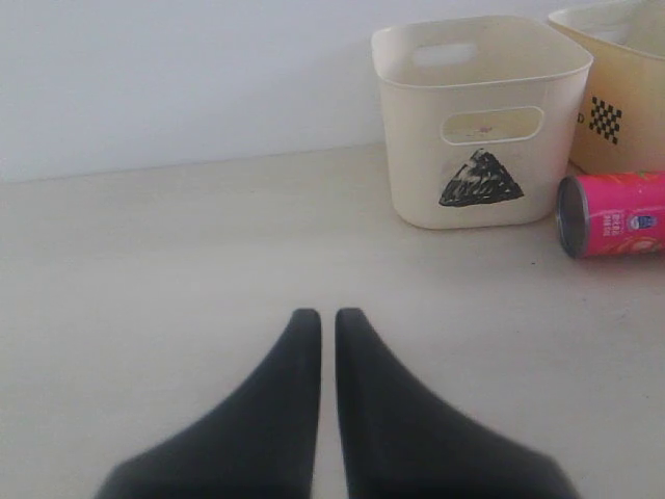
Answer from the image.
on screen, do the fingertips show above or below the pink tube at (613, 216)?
The fingertips appear below the pink tube at (613, 216) in the photo.
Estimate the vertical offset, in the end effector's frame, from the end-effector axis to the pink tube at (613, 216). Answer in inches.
It's 1.9 inches down in the gripper's frame.
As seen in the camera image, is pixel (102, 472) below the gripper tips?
Yes.
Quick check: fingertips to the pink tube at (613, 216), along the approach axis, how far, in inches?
Something like 9.6 inches.
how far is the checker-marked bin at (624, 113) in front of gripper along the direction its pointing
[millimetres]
Looks like 340 millimetres.
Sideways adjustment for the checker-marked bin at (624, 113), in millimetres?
Around 247 millimetres to the right.
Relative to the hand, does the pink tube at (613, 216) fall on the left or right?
right
